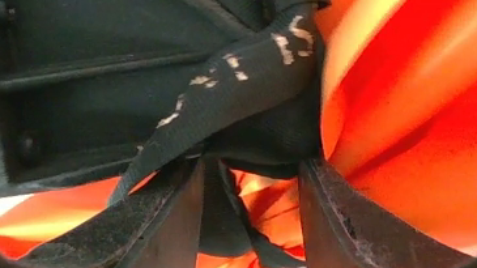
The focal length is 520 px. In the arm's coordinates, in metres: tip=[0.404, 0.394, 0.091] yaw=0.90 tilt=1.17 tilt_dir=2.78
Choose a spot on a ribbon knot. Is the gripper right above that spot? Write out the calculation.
Ribbon knot: pixel (254, 71)
Going straight down, the gripper lands at: (250, 160)
Error right in the image ≈ 0.020 m
Error up in the image ≈ 0.020 m
Image right, in the arm's axes = (cos(yaw), sin(yaw)) = (cos(0.90), sin(0.90)) = (0.622, 0.783)
Image up, in the arm's axes = (-sin(yaw), cos(yaw)) = (-0.783, 0.622)
Move = error right · image right + error up · image up = 0.020 · (0.622, 0.783) + 0.020 · (-0.783, 0.622) = (-0.003, 0.028) m
New position = tip + move = (0.404, 0.394) + (-0.003, 0.028) = (0.401, 0.422) m
Distance to move = √((-0.003)² + 0.028²) = 0.028 m
Lined up (within 0.02 m)? 0.028 ≥ 0.02, so no
